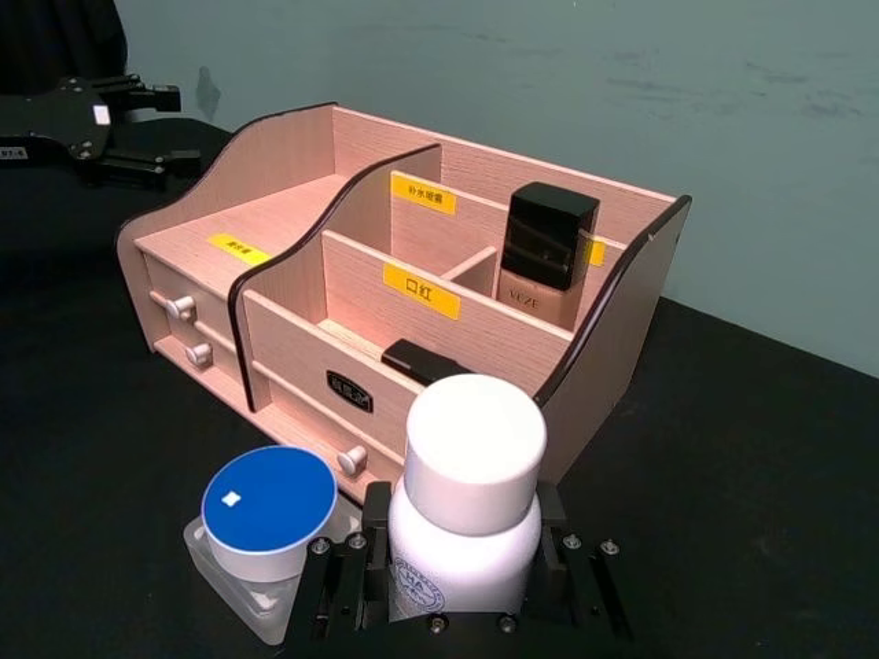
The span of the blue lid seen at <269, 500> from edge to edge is 5 cm.
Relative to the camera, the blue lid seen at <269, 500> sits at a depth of 22 cm.
